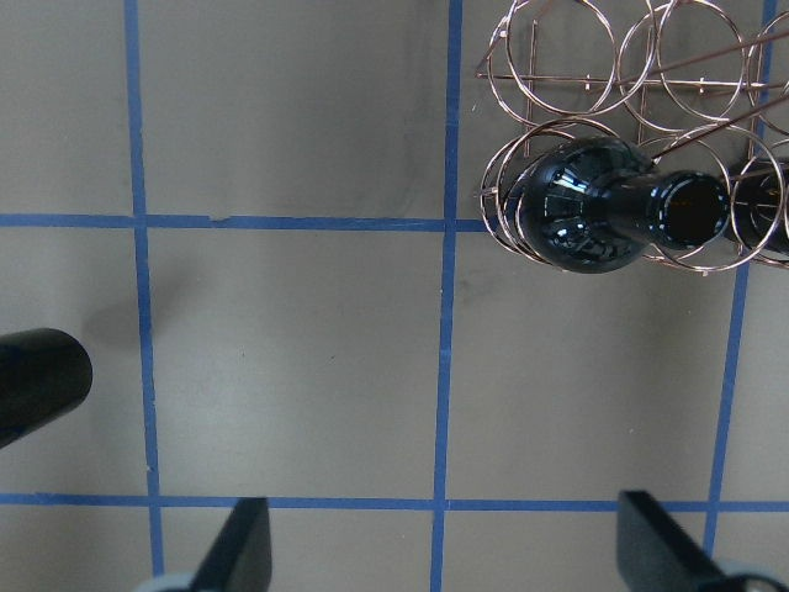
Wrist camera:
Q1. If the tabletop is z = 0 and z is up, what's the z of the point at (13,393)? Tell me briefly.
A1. The point at (13,393) is 0.150 meters above the tabletop.

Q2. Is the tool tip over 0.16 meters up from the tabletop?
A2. yes

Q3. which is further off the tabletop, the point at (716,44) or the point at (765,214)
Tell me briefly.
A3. Of the point at (716,44) and the point at (765,214), the point at (765,214) is higher.

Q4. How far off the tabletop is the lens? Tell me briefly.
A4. The lens's height over the tabletop is 0.453 meters.

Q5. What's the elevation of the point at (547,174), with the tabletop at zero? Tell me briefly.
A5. Relative to the tabletop, the height of the point at (547,174) is 0.161 meters.

